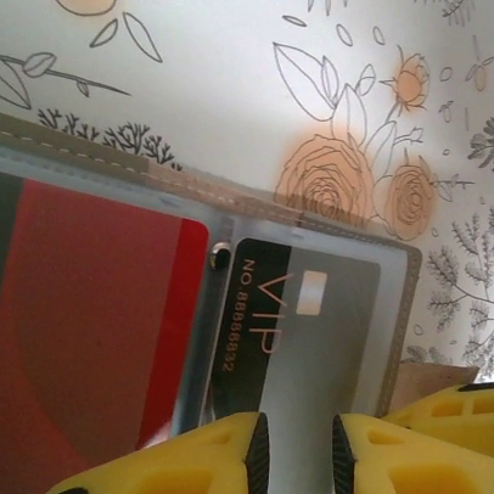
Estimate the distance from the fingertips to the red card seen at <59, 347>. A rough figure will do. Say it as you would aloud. five centimetres
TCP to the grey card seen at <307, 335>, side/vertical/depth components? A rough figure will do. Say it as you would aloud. right by zero centimetres, up by zero centimetres and forward by three centimetres
